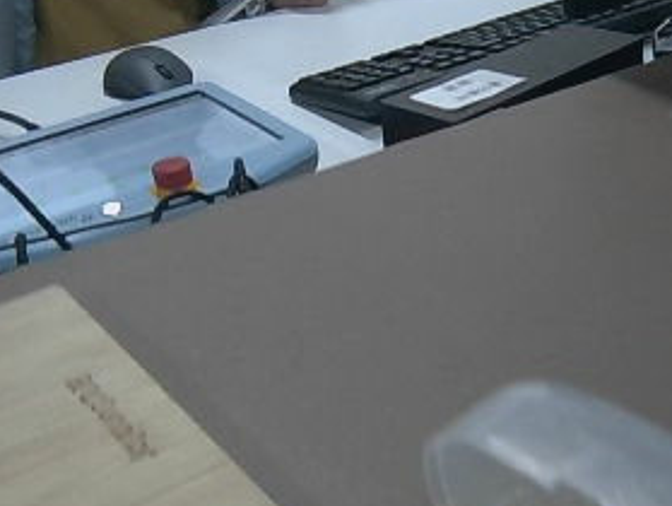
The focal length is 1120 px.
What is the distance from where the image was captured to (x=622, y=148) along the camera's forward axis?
64.8 centimetres

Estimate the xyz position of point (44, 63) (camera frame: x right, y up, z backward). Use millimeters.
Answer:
(-366, 237, -1489)

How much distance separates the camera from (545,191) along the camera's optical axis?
606 mm

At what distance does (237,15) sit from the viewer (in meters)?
1.38

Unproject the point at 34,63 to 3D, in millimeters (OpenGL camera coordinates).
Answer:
(-377, 236, -1483)

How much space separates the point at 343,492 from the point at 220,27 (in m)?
1.02

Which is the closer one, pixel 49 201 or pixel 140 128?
pixel 49 201

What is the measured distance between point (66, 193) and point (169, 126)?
14.4cm

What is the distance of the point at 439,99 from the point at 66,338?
17.39 inches

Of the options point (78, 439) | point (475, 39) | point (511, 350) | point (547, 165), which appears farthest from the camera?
point (475, 39)

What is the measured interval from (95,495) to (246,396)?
3.49 inches

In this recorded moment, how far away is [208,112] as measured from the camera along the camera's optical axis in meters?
1.02

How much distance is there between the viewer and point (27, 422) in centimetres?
43.8

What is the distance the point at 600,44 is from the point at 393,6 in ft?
1.50

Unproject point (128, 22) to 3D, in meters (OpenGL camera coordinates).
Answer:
(-0.262, 0.292, -1.498)

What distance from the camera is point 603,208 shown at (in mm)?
580

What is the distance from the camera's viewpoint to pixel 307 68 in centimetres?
117.1

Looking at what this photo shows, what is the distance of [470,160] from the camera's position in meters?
0.66

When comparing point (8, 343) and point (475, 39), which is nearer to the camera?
point (8, 343)

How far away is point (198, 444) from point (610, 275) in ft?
0.71

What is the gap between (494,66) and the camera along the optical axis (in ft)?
3.00

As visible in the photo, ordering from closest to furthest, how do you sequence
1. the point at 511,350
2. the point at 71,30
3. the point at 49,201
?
the point at 511,350
the point at 49,201
the point at 71,30

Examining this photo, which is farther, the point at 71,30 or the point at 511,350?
the point at 71,30
